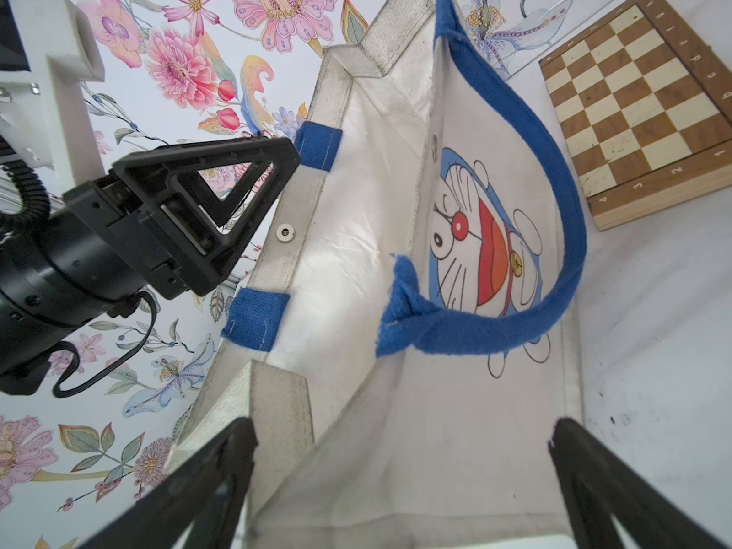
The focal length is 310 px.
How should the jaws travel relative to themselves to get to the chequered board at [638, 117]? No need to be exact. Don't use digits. Twenty-one centimetres to the right; seven centimetres up; twenty-four centimetres forward
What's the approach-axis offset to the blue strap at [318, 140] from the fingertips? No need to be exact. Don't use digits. Twenty-one centimetres
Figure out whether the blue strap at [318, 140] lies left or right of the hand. Left
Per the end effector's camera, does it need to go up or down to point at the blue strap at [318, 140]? Up
